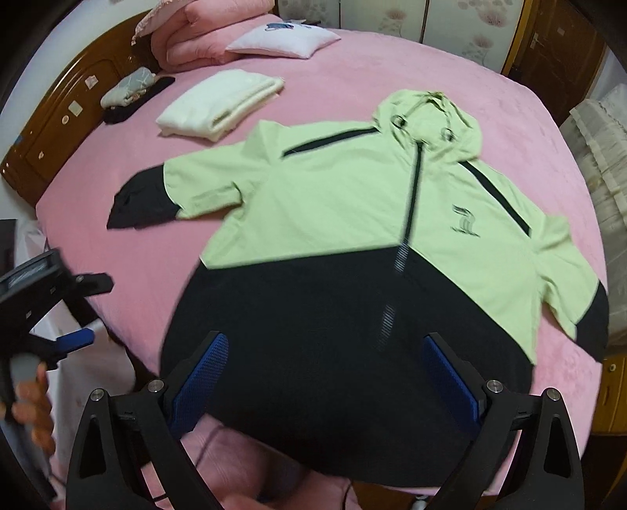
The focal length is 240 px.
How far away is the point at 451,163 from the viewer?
1.343 ft

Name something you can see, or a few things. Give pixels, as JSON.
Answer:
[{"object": "white pillow", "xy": [282, 39]}, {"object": "pink bed", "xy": [392, 71]}, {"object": "wooden cabinet", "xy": [611, 392]}, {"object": "pink quilt", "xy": [188, 43]}, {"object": "hooded jacket", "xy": [333, 204]}, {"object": "folded white cloth", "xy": [220, 104]}]
